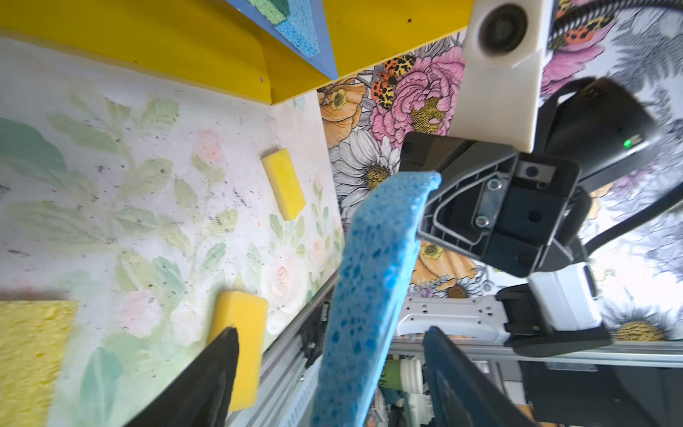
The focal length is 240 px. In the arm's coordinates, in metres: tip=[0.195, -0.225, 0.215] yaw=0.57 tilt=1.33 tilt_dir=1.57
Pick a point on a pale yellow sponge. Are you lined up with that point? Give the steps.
Pale yellow sponge: pixel (48, 332)
Where the gripper would land if lowered straight down: (71, 346)
Gap right in the picture ≈ -0.015 m
Gap up in the picture ≈ 0.007 m
Picture right, in the arm's axes = (cos(yaw), sin(yaw)) = (cos(0.57), sin(0.57)) = (0.842, 0.540)
Picture up, in the arm's axes = (-sin(yaw), cos(yaw)) = (-0.540, 0.842)
Move = gap right · picture right + gap up · picture up = -0.015 · (0.842, 0.540) + 0.007 · (-0.540, 0.842) = (-0.016, -0.002) m
Goal = tip + move = (0.195, -0.225) + (-0.016, -0.002) = (0.179, -0.227) m
Distance to move = √((-0.016)² + (-0.002)²) = 0.016 m
Lined up (within 0.02 m)? 0.016 < 0.02, so yes
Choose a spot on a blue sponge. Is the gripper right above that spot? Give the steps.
Blue sponge: pixel (297, 27)
Where the gripper would land if lowered straight down: (71, 346)
Gap right in the picture ≈ 0.010 m
Gap up in the picture ≈ 0.260 m
Picture right, in the arm's axes = (cos(yaw), sin(yaw)) = (cos(0.57), sin(0.57)) = (0.842, 0.540)
Picture up, in the arm's axes = (-sin(yaw), cos(yaw)) = (-0.540, 0.842)
Move = gap right · picture right + gap up · picture up = 0.010 · (0.842, 0.540) + 0.260 · (-0.540, 0.842) = (-0.132, 0.224) m
Goal = tip + move = (0.195, -0.225) + (-0.132, 0.224) = (0.063, -0.001) m
Distance to move = √((-0.132)² + 0.224²) = 0.260 m
Lined up (within 0.02 m)? 0.260 ≥ 0.02, so no
